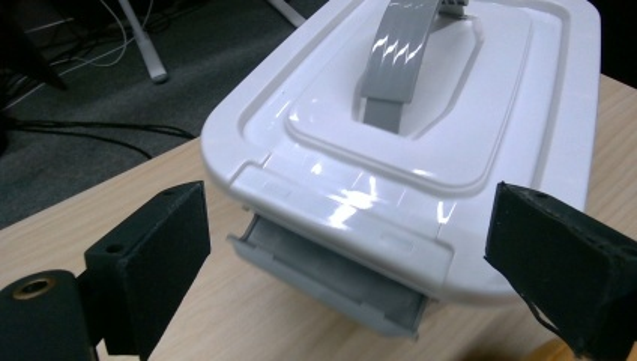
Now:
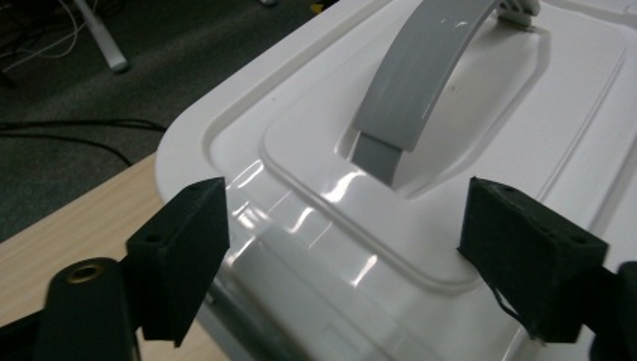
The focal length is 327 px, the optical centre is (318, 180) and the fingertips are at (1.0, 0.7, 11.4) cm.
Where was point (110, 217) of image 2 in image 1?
[141, 194]
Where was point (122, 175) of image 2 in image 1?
[150, 162]
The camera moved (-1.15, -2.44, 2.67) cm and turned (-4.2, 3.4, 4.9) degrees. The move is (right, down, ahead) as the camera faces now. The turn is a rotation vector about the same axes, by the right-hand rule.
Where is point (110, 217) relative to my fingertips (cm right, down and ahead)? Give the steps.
Same point in image 1: (141, 194)
Lens distortion: small
With the camera's turn undone = (141, 194) rotated by (4.2, -3.4, -4.9) degrees = (116, 187)
Shift in y = 187 - 217 = -30 px
Pixels from centre = 187 - 180 = 7 px
Depth = (focal length * move down - pixels from centre * move ahead) / shift = (327 * (-2.44) - 7 * 2.67) / (-30) = (-797.88 - 18.69) / (-30) = -816.57 / (-30) = 27.2 cm
Right of the camera ≈ -17.5 cm
Down from the camera ≈ 3.1 cm
Offset = (right, down, depth) - fingertips = (-17.5, 3.1, 27.2) - (1.0, 0.7, 11.4) = (-18.5, 2.4, 15.8) cm
Between the fingers? no
